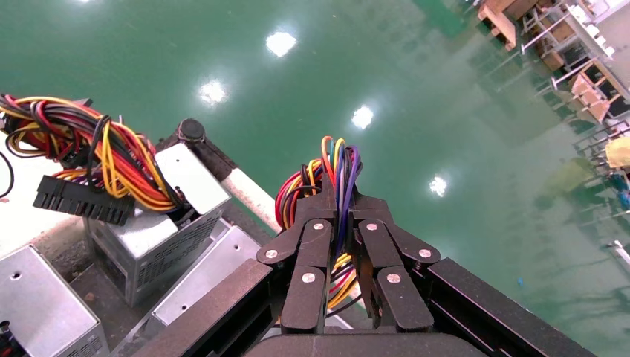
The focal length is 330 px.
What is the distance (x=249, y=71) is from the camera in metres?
1.80

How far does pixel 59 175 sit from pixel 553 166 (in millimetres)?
4420

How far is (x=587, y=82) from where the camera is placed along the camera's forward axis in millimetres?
5052

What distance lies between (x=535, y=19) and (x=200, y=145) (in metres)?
6.55

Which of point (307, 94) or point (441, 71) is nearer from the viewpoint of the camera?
point (307, 94)

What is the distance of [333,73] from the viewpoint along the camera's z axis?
2.22 metres

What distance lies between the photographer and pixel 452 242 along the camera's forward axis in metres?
2.08

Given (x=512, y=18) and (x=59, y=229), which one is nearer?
(x=59, y=229)

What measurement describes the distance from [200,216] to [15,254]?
0.11 meters

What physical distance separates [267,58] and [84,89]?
97.4cm

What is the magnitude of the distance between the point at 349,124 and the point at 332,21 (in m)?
1.01

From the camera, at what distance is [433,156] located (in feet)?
7.95

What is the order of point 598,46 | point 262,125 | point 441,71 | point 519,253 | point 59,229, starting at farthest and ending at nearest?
point 598,46 > point 441,71 > point 519,253 > point 262,125 > point 59,229

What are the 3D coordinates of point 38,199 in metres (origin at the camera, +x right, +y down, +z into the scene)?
(-0.174, 0.011, 0.200)

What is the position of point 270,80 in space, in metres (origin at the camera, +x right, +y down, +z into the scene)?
(-0.270, -0.581, 1.855)

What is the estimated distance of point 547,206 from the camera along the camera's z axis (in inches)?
121.02

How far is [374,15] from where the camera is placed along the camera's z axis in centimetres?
296.8

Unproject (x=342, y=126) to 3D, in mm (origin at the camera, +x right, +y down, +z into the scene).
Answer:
(155, -350, 2023)

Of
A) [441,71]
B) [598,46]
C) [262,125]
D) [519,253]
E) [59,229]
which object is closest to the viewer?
[59,229]

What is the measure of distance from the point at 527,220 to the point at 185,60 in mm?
2851

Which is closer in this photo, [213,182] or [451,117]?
[213,182]

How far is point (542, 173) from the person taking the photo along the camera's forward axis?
11.045ft

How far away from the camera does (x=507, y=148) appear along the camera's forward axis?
126.43 inches
